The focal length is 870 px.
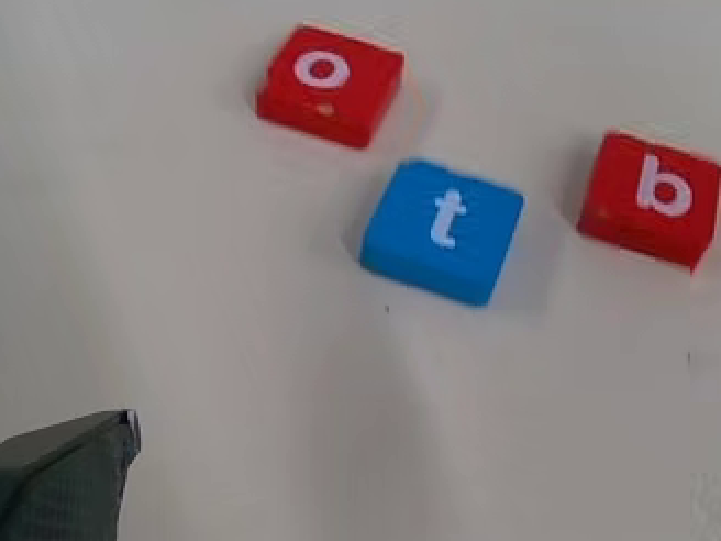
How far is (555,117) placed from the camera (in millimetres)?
250

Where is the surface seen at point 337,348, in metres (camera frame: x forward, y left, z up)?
(0.198, 0.005, -0.018)

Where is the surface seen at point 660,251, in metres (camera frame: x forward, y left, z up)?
(0.217, -0.075, 0.005)

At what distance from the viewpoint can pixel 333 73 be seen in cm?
24.4

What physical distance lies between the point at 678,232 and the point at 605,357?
40 millimetres

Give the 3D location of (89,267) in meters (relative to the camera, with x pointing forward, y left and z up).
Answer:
(0.210, 0.064, 0.000)

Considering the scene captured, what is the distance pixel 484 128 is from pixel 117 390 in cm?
12.3

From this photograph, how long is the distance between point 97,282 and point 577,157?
0.129 metres

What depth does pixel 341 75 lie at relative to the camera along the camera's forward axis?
243 mm

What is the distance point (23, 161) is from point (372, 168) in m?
0.090

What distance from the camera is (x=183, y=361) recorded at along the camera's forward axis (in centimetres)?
19.4

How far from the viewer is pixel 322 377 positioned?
193 mm

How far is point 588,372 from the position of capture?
0.643 ft

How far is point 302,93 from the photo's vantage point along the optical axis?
0.782 ft

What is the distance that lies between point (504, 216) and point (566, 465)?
63 mm

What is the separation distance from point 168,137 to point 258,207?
3.5 centimetres

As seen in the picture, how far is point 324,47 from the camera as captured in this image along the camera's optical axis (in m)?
0.250

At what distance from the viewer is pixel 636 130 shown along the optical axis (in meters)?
0.246
